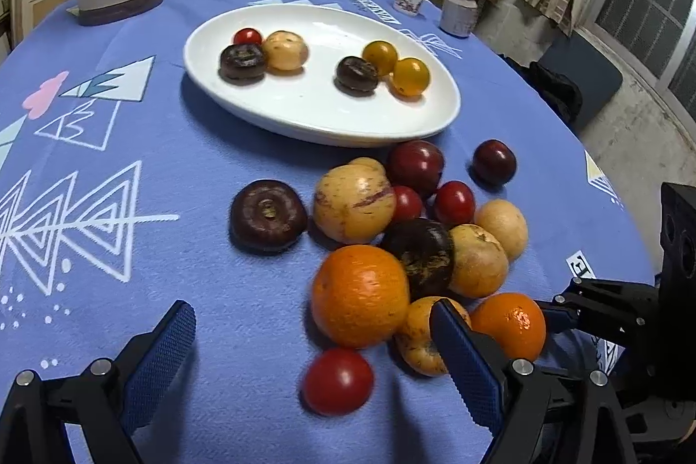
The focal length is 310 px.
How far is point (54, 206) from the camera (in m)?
0.155
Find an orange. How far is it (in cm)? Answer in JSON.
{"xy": [360, 295], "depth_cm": 12.0}
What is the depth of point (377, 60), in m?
0.268
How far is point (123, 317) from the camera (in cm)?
13.1
